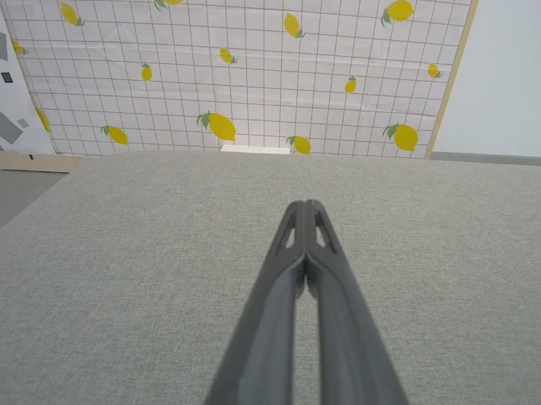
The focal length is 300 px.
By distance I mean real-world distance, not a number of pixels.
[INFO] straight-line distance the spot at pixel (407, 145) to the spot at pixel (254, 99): 0.511 m
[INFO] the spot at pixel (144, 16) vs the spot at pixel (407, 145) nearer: The spot at pixel (144, 16)
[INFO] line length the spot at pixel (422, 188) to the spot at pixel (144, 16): 0.817 m
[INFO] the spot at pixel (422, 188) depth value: 0.354 m
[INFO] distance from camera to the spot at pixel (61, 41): 0.816 m
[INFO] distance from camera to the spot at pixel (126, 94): 0.895 m
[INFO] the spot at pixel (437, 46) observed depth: 0.752 m
